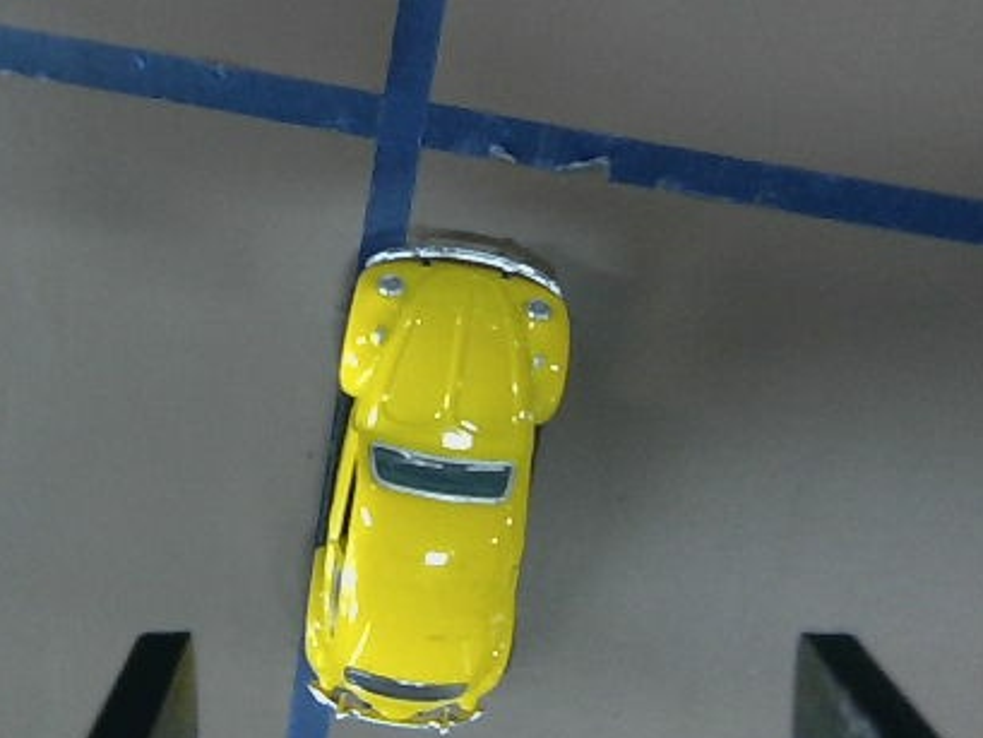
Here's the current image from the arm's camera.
How far does the hand have to reach forward to get level with the yellow beetle car near (x=453, y=373)? Give it in mm. Format: JSON -> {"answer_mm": 64}
Looking through the gripper camera, what's the vertical distance between the gripper's aim line and the yellow beetle car near (x=453, y=373)? Give it in mm. Format: JSON Positive means down. -> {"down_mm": -30}
